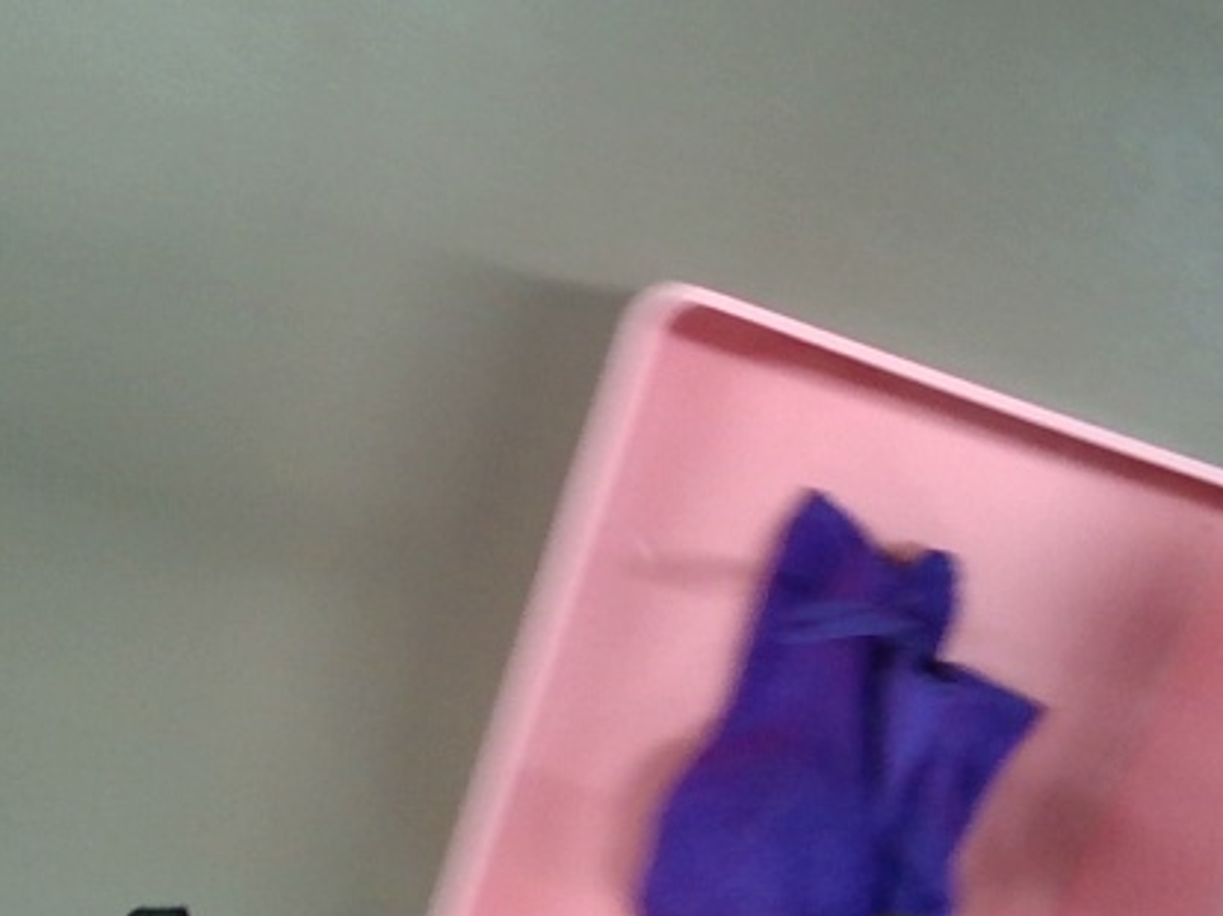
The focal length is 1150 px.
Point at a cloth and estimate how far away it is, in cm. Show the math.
Position in the image: (819, 817)
Edges: (727, 710), (969, 818)
Apparent size = sqrt((969 - 727)^2 + (818 - 710)^2) = 265 px
Physical size: about 9.9 cm
Depth = focal length * physical size / apparent size = 1150 * 9.9 / 265 = 43.0 cm
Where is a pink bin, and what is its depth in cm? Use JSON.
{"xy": [1212, 630], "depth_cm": 41.7}
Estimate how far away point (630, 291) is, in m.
0.41
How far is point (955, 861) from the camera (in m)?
0.42
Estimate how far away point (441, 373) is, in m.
0.42
